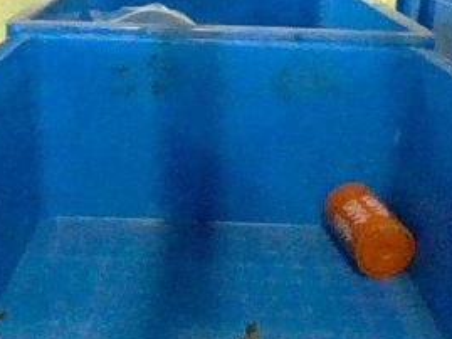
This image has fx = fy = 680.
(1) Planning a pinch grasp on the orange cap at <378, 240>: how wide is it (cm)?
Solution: Maybe 4.2 centimetres.
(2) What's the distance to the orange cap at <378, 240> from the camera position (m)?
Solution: I'd estimate 0.493 metres.
